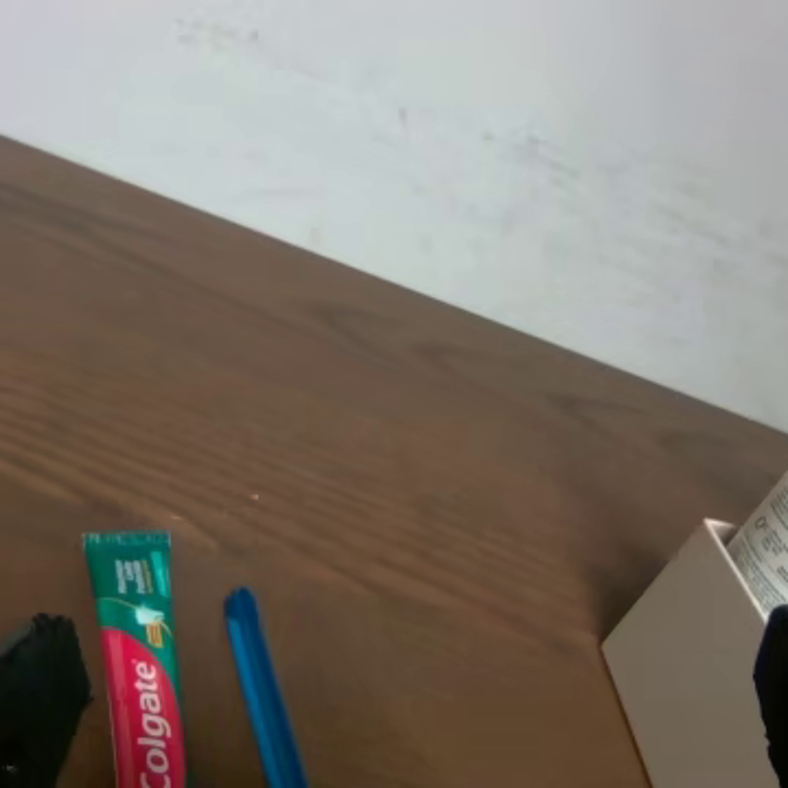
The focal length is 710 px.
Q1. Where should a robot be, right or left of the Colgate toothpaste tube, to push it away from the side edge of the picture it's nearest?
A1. left

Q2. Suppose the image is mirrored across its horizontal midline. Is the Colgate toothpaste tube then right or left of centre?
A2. left

